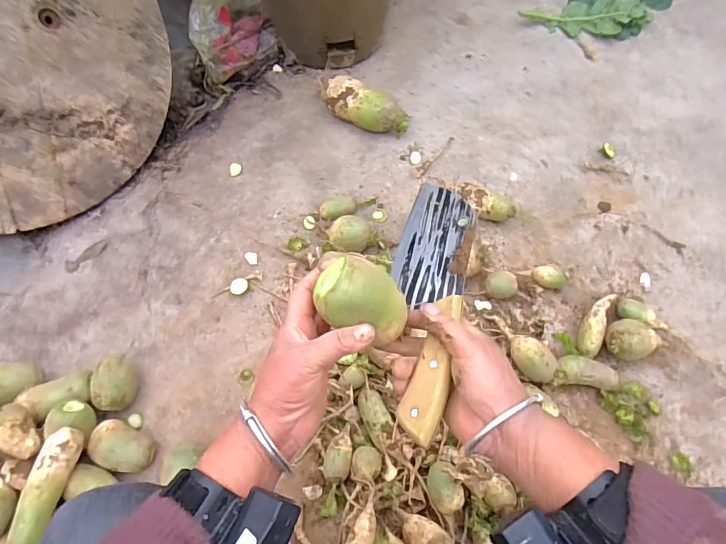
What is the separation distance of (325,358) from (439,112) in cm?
96.2

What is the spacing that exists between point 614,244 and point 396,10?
981mm

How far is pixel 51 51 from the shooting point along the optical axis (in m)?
0.937

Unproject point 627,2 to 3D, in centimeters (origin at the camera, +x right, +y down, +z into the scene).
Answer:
(72.1, -73.4, 126.3)

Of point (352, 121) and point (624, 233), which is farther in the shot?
point (352, 121)

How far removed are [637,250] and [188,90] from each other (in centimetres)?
110.4

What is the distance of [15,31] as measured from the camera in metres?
0.898

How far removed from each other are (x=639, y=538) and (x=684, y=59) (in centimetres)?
134.5

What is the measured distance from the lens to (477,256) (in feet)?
2.839

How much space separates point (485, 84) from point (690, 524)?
1.097 metres

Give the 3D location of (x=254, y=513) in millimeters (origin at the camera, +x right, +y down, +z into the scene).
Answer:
(-67, 150, 288)

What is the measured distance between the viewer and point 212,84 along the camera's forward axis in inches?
46.53

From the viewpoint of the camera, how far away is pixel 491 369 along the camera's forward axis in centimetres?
33.1

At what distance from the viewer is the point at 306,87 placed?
118.6 centimetres

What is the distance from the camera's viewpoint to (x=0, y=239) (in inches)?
37.40

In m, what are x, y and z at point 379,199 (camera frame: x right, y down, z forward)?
(0.036, -0.159, 1.011)

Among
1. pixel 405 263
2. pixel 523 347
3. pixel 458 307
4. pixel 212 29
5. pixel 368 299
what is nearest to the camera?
pixel 368 299

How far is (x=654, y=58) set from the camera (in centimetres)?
120.3

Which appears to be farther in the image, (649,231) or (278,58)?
(278,58)

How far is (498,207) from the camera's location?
93.0 centimetres

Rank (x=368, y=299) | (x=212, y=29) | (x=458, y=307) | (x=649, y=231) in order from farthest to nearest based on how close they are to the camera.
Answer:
(x=212, y=29), (x=649, y=231), (x=458, y=307), (x=368, y=299)

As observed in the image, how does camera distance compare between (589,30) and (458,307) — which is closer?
(458,307)

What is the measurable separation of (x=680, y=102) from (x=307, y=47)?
91.2 cm
